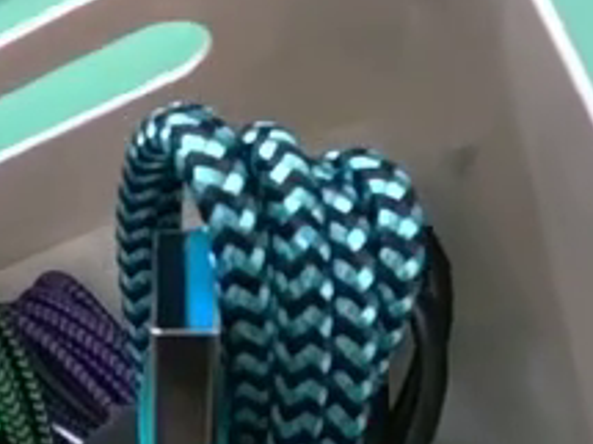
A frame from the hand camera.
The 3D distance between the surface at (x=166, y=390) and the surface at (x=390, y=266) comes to 2.0 centimetres.
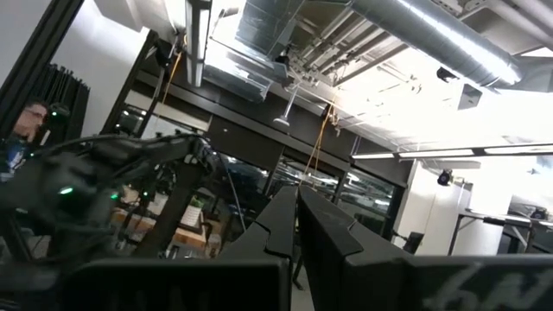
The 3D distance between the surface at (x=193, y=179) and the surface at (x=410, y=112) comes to 385.4 centimetres.
